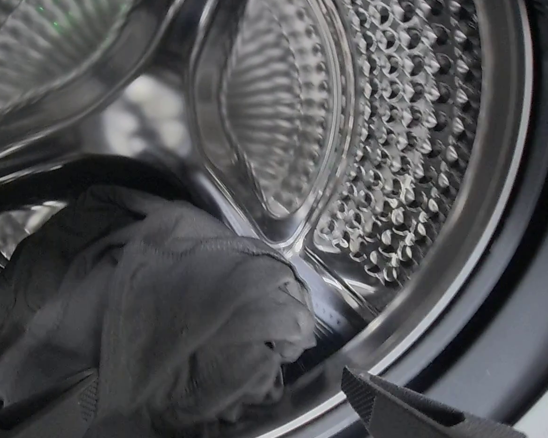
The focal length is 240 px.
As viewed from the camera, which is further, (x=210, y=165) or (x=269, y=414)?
(x=210, y=165)

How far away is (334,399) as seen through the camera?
12.2cm

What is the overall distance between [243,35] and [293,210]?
214 millimetres

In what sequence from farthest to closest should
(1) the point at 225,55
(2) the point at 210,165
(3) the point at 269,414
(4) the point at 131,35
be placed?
1. (2) the point at 210,165
2. (1) the point at 225,55
3. (4) the point at 131,35
4. (3) the point at 269,414

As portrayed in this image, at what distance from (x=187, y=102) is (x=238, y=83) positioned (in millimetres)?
56

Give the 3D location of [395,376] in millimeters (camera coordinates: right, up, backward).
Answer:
(74, -87, -119)

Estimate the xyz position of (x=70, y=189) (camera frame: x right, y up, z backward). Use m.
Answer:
(-0.188, 0.034, -0.180)

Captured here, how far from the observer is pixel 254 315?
11.3 centimetres

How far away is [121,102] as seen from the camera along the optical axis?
0.172 meters

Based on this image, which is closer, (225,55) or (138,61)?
(138,61)

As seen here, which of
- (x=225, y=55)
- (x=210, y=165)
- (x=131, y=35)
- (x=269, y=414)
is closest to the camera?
(x=269, y=414)

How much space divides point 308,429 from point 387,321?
8.4 centimetres

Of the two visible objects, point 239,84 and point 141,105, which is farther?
point 239,84

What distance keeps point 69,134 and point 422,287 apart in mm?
290

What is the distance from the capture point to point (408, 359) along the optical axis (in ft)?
0.397

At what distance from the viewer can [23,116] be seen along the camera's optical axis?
13.2 centimetres

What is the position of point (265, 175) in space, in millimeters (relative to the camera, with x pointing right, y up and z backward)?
(-9, 52, -293)

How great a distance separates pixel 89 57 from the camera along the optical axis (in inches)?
5.69

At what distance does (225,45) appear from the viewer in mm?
196

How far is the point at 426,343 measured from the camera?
0.120m

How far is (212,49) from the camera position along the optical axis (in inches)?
7.49

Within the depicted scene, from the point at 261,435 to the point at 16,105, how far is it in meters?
0.310

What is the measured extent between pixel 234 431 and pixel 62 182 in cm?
24.8
